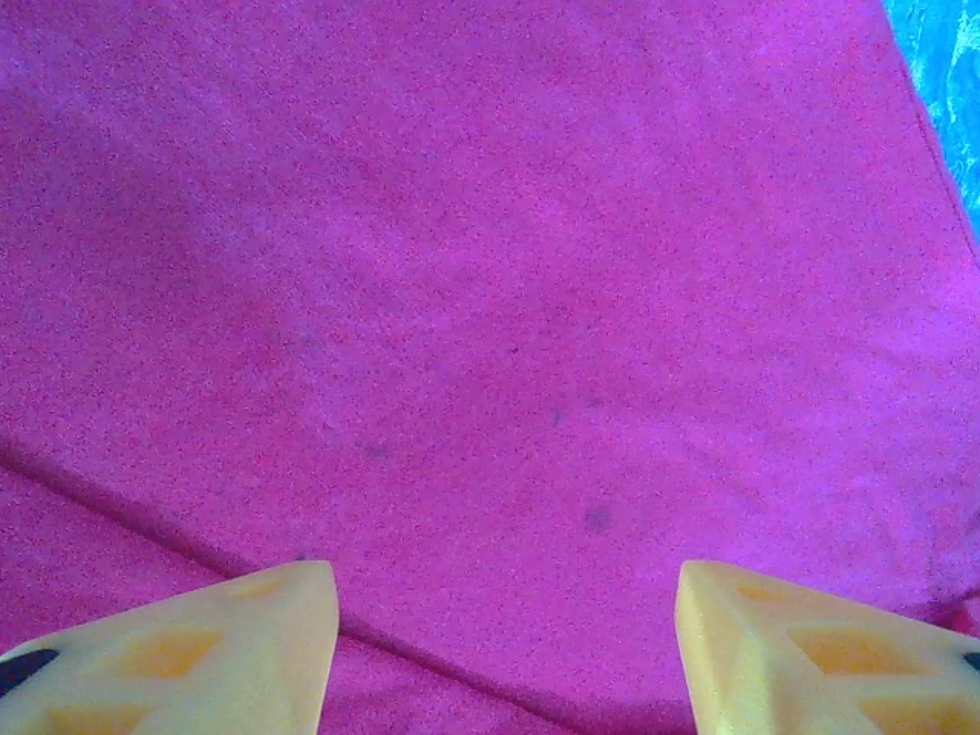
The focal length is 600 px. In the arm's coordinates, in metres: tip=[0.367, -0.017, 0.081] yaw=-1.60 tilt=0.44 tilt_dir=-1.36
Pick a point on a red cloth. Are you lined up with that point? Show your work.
Red cloth: pixel (506, 310)
Going straight down, the gripper lands at: (394, 427)
Offset right in the picture ≈ 0.030 m
Offset up in the picture ≈ 0.027 m
Picture right, in the arm's axes = (cos(yaw), sin(yaw)) = (cos(-1.60), sin(-1.60)) = (-0.029, -1.000)
Picture up, in the arm's axes = (-sin(yaw), cos(yaw)) = (1.000, -0.029)
Move = offset right × picture right + offset up × picture up = 0.030 × (-0.029, -1.000) + 0.027 × (1.000, -0.029) = (0.026, -0.031) m
Goal = tip + move = (0.367, -0.017) + (0.026, -0.031) = (0.393, -0.048) m
Length of the move = √(0.026² + (-0.031)²) = 0.040 m
Lined up (within 0.02 m)? 0.040 ≥ 0.02, so no
